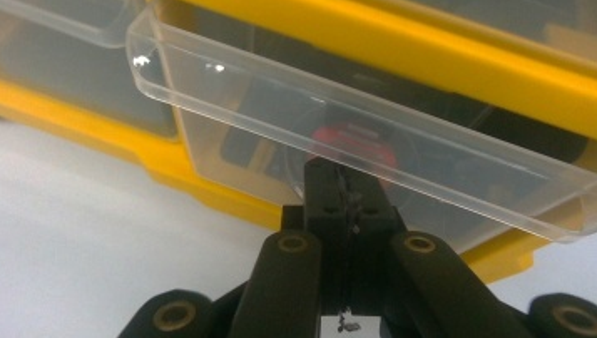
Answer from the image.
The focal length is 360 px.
Q: Give an estimate of the distance between pixel (206, 209) and pixel (64, 106). (in inches) Tell me briefly.
A: Pixel (64, 106) lies at a distance from pixel (206, 209) of about 3.1 inches.
Q: Depth of pixel (64, 106) from the viewer? (in inches) Tell me briefly.
A: The camera is separated from pixel (64, 106) by 6.4 inches.
Q: Estimate the true distance between pixel (234, 251) and pixel (122, 250). (in inches) Tell me briefly.
A: The segment joining pixel (234, 251) and pixel (122, 250) has a length of 1.9 inches.
Q: please estimate depth for pixel (206, 209)
(in inches) Tell me briefly.
A: Pixel (206, 209) sits 6.9 inches from the camera.
Q: Find the depth of pixel (234, 251). (in inches) Tell me briefly.
A: From where the picture was taken, pixel (234, 251) is about 6.6 inches away.
